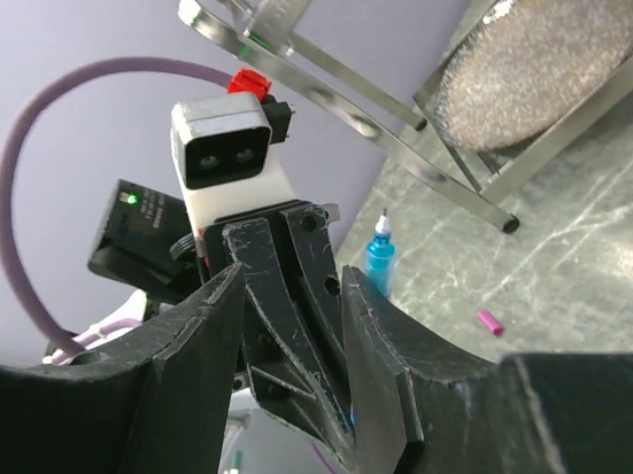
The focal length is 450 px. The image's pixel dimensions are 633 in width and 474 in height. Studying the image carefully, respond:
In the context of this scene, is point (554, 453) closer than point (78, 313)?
Yes

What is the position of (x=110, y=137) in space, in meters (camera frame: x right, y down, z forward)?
(-0.299, -0.145, 0.642)

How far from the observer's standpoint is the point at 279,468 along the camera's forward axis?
0.726m

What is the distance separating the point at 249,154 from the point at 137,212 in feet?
0.327

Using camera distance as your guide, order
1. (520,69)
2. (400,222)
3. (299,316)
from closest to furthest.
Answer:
(299,316), (520,69), (400,222)

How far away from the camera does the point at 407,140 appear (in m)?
0.749

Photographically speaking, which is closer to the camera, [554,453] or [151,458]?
[554,453]

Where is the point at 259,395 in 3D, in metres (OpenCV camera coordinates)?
(-0.029, 0.081, 0.231)

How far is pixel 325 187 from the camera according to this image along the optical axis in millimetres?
783

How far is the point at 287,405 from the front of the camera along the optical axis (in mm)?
228

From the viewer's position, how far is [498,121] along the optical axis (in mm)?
538

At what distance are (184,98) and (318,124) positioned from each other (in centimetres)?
21.6

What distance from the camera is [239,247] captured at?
210 mm

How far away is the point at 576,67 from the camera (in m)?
0.474

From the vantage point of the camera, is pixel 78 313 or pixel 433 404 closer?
pixel 433 404

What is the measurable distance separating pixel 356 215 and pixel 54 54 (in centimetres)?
53.3

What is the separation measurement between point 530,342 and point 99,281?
2.045 ft

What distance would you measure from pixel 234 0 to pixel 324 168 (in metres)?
0.349

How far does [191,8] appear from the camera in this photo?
0.376 metres

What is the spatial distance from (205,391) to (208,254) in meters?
0.123

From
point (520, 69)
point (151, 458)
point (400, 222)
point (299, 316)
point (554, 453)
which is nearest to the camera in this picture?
point (554, 453)

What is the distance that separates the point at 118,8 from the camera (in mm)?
587

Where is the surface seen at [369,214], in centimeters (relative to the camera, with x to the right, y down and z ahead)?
(8.9, -3.9, 76.5)
